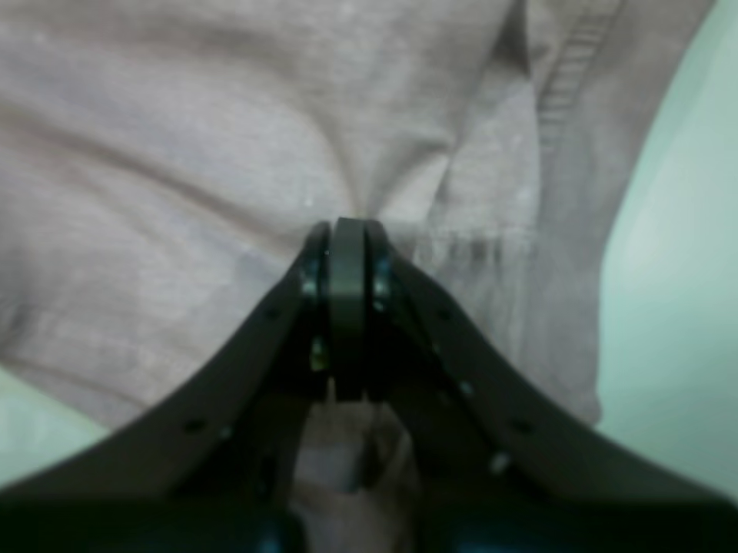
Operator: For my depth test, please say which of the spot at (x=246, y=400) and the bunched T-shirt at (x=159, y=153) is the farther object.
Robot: the bunched T-shirt at (x=159, y=153)
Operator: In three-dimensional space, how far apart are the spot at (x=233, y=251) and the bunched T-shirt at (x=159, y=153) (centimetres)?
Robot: about 3.7cm
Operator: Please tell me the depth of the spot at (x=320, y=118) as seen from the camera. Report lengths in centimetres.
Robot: about 13.2cm
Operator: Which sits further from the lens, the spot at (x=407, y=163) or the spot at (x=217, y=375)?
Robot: the spot at (x=407, y=163)
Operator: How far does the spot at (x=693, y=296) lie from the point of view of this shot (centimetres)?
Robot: about 11.8cm
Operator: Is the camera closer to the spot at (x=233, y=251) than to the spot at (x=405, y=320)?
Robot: nope
